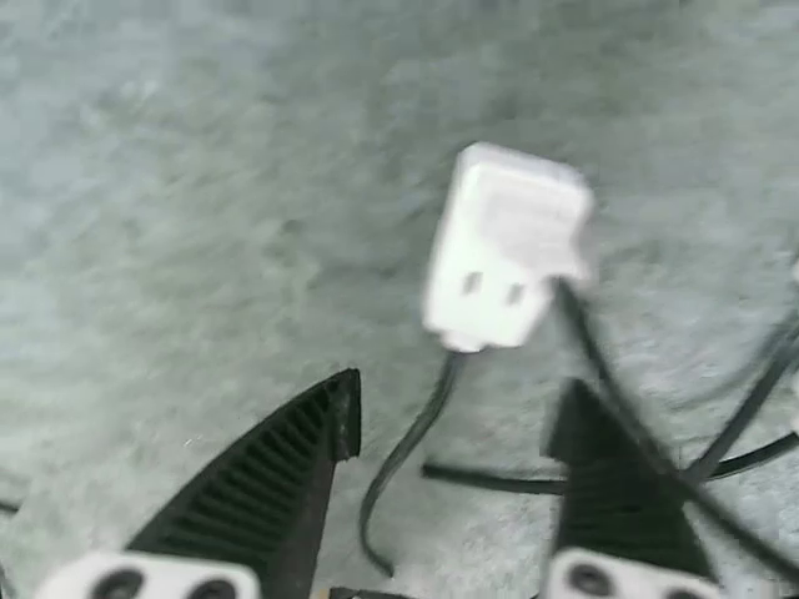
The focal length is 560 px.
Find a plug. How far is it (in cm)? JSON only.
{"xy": [517, 209], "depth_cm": 13.5}
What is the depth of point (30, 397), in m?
0.200
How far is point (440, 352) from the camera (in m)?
0.180
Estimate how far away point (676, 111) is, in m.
0.141
